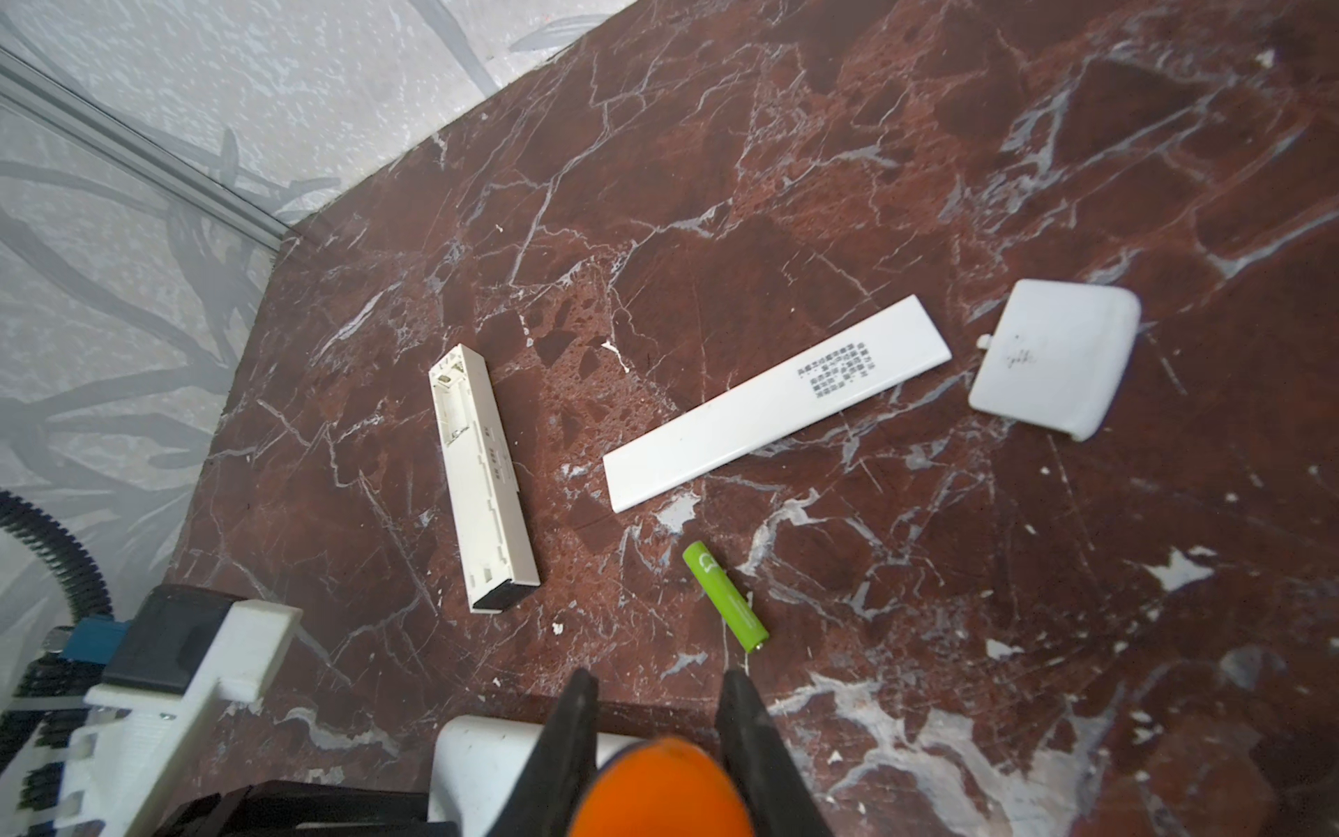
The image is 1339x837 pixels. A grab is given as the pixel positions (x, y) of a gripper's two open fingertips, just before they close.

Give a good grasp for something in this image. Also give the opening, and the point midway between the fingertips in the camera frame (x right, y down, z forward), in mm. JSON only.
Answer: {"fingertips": [[439, 488], [543, 438]], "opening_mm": 81, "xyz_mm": [-94, 23, 272]}

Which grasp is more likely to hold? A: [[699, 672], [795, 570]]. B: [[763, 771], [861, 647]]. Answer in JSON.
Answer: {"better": "A", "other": "misses"}

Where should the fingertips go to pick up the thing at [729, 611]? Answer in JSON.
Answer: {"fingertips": [[698, 621], [757, 565]]}

